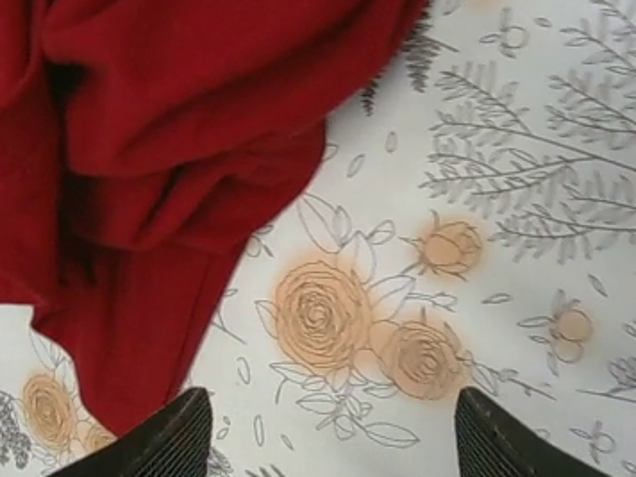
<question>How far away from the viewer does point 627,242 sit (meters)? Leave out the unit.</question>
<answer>0.195</answer>
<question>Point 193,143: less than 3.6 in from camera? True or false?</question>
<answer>false</answer>
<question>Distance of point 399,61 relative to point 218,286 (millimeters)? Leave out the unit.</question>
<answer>109</answer>
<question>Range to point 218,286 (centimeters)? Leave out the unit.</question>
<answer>27.4</answer>
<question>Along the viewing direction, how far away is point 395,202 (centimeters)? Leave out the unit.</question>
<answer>23.2</answer>
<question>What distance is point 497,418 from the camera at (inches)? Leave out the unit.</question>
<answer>4.7</answer>
